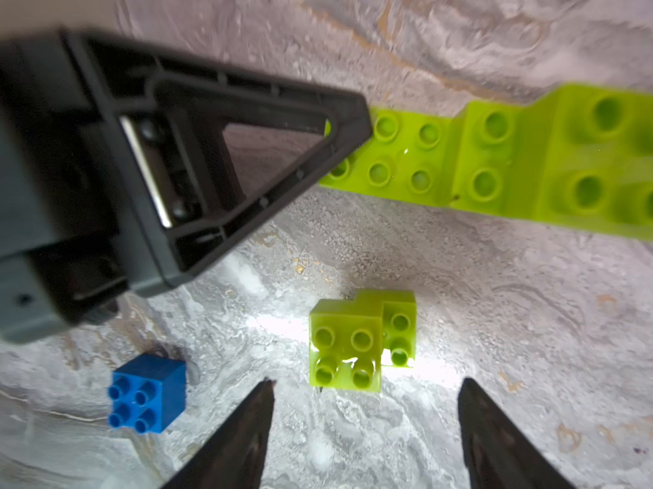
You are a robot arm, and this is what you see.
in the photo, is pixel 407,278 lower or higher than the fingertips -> higher
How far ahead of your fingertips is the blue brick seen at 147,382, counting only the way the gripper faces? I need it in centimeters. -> ~4.2 cm
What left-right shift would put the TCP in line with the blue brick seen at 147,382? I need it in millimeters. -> 123 mm left
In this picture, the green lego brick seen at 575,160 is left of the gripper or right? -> right
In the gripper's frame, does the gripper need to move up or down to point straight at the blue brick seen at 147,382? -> down
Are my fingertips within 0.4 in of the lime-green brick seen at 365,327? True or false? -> false
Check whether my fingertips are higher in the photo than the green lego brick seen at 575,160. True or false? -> false
